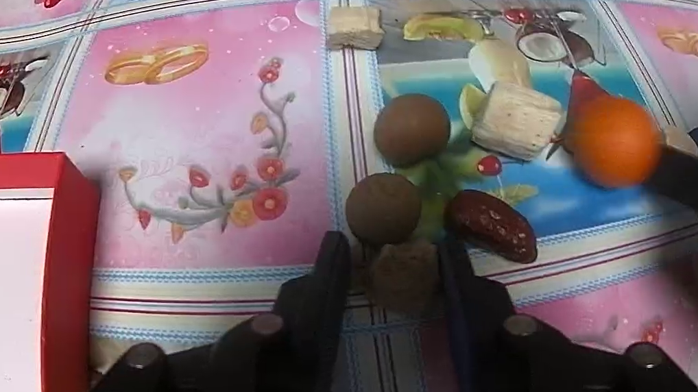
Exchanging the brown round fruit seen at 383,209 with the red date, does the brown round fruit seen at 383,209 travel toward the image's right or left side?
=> right
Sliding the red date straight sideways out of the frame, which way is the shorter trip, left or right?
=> right
